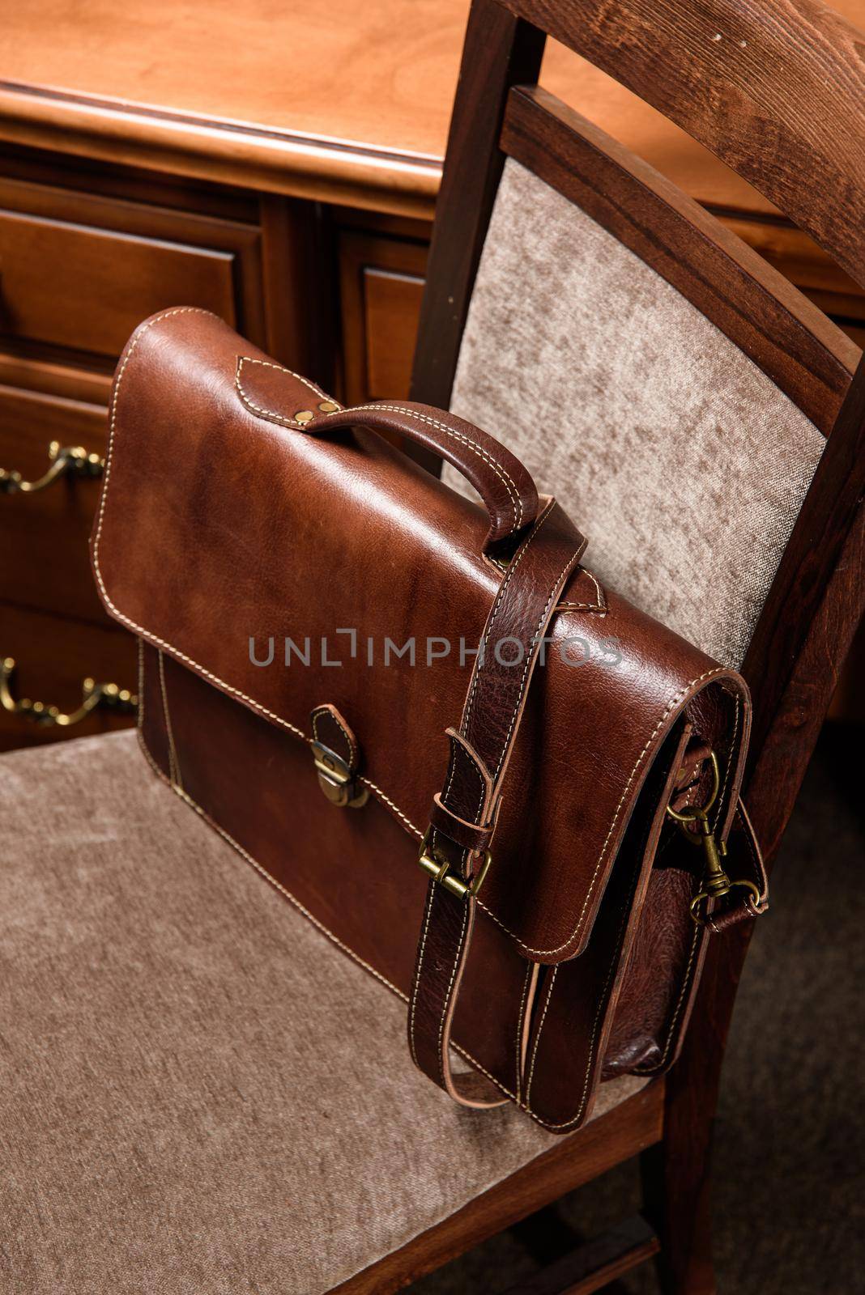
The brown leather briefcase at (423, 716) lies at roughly 74.0 centimetres from the camera.
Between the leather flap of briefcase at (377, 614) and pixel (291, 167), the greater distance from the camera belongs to pixel (291, 167).
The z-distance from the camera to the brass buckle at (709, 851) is 70.3 centimetres.
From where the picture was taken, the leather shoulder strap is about 69.3 centimetres away.
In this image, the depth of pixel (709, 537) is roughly 75.0 centimetres.
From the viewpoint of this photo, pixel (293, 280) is 99.3 centimetres away.
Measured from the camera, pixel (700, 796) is 72.1 centimetres away.
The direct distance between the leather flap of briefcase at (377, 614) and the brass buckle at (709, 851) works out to 16.5 centimetres.
